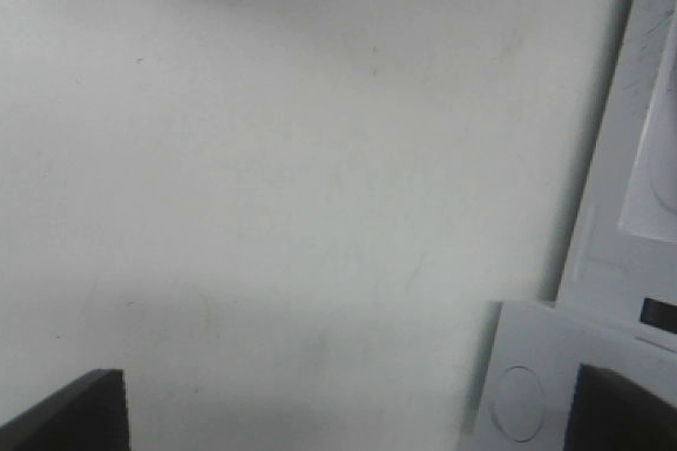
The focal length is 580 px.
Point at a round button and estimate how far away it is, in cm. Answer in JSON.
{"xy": [519, 398], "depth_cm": 29.3}
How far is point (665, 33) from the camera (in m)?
0.285
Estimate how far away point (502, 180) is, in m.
0.313
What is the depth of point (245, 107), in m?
0.260
